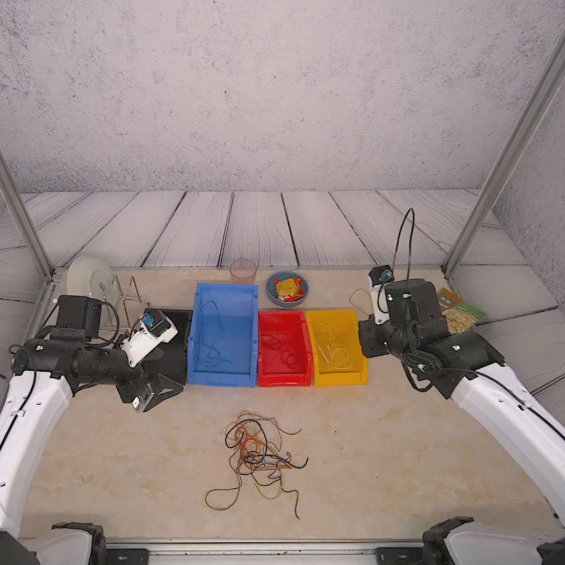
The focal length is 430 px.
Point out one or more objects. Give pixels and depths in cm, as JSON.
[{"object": "blue cable", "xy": [220, 319], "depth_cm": 110.9}, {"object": "tangled cable bundle", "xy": [254, 440], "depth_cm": 88.2}, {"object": "pink plastic cup", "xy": [245, 272], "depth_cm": 115.3}, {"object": "blue bowl", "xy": [281, 276], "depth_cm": 116.8}, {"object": "red storage bin", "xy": [283, 362], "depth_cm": 103.1}, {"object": "red yellow snack packet", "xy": [291, 290], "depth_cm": 113.6}]
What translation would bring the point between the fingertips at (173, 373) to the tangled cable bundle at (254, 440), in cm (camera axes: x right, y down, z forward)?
15.1, 16.1, 12.9
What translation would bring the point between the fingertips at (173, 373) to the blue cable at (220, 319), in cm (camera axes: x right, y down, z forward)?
7.8, -7.9, 35.6
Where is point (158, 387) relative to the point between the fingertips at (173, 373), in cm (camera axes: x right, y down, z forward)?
-1.1, 0.4, -9.8
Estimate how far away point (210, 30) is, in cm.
81.4
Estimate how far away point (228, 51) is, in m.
0.84
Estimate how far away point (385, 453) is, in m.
0.89
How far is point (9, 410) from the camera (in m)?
0.48
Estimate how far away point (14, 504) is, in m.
0.43
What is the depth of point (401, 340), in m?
0.62
